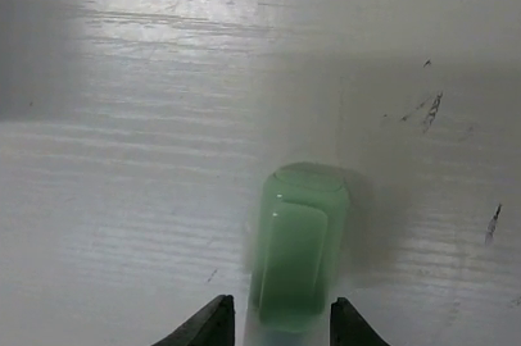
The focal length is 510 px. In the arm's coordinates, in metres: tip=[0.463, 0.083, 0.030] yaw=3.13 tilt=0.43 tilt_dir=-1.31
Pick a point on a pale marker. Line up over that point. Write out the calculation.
Pale marker: pixel (297, 242)
Where the gripper would land: (280, 308)
Error right in the picture ≈ 0.006 m
Error up in the picture ≈ 0.024 m
Picture right, in the arm's axes = (cos(yaw), sin(yaw)) = (cos(3.13), sin(3.13)) = (-1.000, 0.012)
Picture up, in the arm's axes = (-sin(yaw), cos(yaw)) = (-0.012, -1.000)
Move = error right * picture right + error up * picture up = 0.006 * (-1.000, 0.012) + 0.024 * (-0.012, -1.000) = (-0.006, -0.024) m
Goal = tip + move = (0.463, 0.083) + (-0.006, -0.024) = (0.457, 0.059) m
Length of the move = sqrt((-0.006)^2 + (-0.024)^2) = 0.025 m
Lined up already (within 0.02 m)? 0.025 >= 0.02, so no
